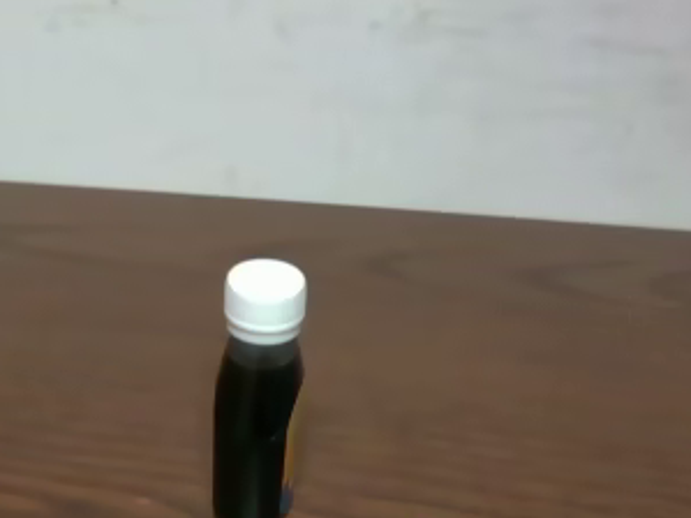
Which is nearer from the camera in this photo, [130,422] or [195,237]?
[130,422]

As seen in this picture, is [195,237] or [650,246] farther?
[650,246]

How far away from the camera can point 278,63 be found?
0.576 m

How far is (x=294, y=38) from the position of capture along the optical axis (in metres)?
0.568

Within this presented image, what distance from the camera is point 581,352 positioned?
46.3 cm

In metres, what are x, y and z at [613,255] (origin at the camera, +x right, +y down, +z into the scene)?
(0.204, -0.002, 0.589)

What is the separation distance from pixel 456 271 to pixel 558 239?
0.112 metres

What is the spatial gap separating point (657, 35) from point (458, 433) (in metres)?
0.356

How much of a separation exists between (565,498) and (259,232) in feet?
1.011

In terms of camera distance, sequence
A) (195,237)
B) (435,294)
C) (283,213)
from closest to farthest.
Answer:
(435,294)
(195,237)
(283,213)

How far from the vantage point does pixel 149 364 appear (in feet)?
1.344

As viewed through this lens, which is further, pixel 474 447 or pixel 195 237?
pixel 195 237

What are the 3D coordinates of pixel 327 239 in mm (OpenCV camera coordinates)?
(-15, -14, 572)

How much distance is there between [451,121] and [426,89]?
3.3cm

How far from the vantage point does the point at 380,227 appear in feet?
1.957

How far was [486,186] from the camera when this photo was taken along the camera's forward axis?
2.048 ft

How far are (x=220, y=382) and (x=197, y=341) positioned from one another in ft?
0.508

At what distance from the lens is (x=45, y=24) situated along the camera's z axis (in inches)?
22.06

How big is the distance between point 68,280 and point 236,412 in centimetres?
25.0

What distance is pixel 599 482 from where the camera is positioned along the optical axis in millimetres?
359

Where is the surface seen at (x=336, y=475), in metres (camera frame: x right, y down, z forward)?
(-0.005, 0.101, 0.346)

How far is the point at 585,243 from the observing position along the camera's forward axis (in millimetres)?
602

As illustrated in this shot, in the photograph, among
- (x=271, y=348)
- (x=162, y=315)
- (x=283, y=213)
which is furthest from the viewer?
(x=283, y=213)
